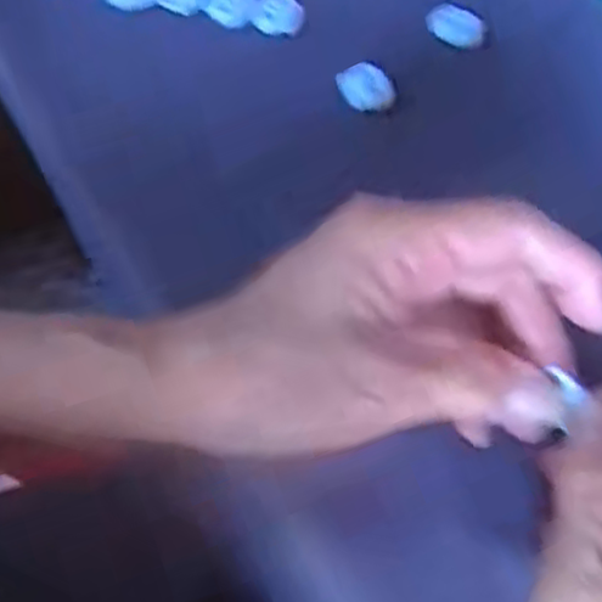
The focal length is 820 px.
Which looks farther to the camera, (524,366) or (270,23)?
(270,23)

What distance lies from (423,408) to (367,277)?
0.130 feet

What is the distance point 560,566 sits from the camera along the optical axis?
0.201 metres

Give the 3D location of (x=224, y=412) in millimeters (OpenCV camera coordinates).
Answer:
(-21, 31, 229)

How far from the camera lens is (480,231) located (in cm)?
22.9

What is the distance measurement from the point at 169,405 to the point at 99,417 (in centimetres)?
2.5

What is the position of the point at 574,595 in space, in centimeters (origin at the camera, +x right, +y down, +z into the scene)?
(6.7, 7.2, 19.6)

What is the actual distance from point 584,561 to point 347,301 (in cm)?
9.1

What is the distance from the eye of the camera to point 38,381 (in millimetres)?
244

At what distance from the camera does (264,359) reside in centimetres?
22.6

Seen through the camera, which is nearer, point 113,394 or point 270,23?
point 113,394

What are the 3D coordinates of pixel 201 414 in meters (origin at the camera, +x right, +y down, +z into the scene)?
(-0.028, 0.032, 0.231)

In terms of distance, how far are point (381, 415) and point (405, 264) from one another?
0.142ft

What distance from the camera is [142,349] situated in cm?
24.1

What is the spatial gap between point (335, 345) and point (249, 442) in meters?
0.039

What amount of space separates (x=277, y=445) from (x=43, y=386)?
2.81 inches

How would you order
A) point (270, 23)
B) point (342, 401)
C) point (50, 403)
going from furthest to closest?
point (270, 23) → point (50, 403) → point (342, 401)

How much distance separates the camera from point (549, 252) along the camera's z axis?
22.9 centimetres

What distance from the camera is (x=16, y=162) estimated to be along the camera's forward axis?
744mm

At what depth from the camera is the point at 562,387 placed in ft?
0.771

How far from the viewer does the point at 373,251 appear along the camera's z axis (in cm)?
23.0

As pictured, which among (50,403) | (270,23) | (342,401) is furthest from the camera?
(270,23)

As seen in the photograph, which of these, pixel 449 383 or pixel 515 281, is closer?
pixel 449 383
